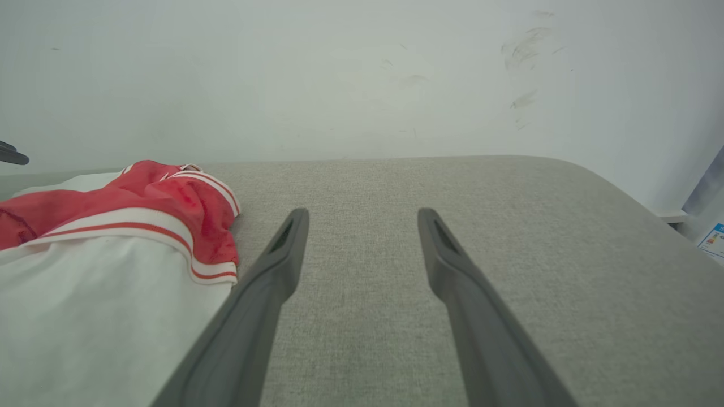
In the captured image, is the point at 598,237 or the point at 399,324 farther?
the point at 598,237

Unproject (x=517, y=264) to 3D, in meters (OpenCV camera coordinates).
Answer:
(0.119, 0.049, 0.207)

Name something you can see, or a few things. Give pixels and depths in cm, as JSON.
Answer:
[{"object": "garment", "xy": [113, 226], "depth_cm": 14.4}, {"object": "white wall", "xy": [339, 85], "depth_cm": 50.4}]

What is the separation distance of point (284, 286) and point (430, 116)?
1.703 ft

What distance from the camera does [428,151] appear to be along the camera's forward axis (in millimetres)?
576

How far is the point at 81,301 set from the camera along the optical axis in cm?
12.1

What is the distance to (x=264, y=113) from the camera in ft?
1.74

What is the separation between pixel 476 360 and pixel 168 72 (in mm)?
625

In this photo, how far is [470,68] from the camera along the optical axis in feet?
1.61

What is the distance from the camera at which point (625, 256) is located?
0.21 metres

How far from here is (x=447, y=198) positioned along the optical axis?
0.923 ft

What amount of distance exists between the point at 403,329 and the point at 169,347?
12.5 centimetres

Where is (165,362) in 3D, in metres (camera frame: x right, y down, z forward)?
(-0.097, 0.081, 0.132)

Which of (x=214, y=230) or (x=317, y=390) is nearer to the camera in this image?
(x=317, y=390)

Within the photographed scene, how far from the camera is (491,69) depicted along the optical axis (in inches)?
19.38

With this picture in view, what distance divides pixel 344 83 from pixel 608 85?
0.51 metres

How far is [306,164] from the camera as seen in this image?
0.38 metres

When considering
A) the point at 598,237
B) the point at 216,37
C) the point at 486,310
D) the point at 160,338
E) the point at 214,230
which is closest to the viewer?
the point at 486,310
